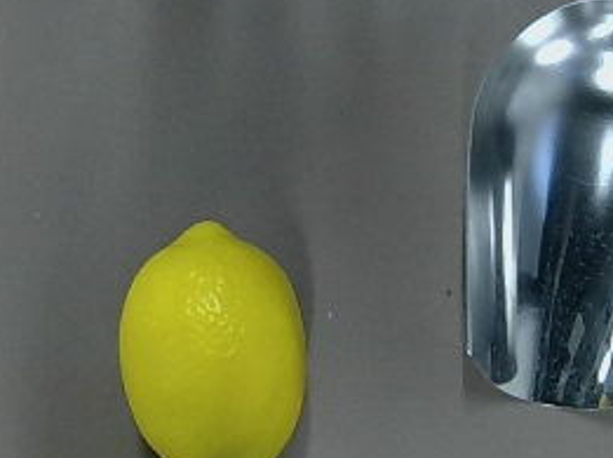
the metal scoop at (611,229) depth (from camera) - 38.2 cm.
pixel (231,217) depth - 42.1 cm.
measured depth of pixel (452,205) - 41.6 cm.
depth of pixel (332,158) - 42.1 cm.
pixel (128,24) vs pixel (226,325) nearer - Pixel (226,325).
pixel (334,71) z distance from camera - 42.5 cm.
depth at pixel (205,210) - 42.2 cm.
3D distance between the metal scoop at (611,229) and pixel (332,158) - 10.8 cm.
